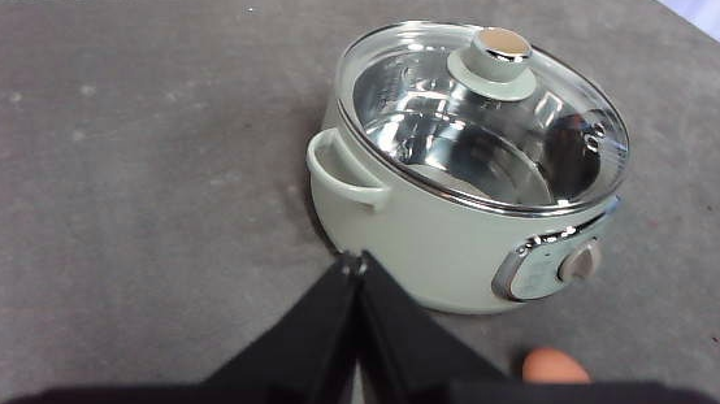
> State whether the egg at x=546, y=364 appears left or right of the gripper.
Pretty sure it's right.
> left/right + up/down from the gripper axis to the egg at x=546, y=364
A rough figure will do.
Go 14 cm to the right and 22 cm down.
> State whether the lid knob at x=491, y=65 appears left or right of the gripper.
Pretty sure it's right.
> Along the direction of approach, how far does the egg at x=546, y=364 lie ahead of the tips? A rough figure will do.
Estimated 23 cm.
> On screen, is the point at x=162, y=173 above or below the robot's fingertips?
The point at x=162, y=173 appears above the robot's fingertips in the picture.
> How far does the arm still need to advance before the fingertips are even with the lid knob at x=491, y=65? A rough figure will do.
Approx. 30 cm.
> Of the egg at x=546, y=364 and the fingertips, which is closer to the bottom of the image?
The egg at x=546, y=364 is closer to the bottom edge than the fingertips.
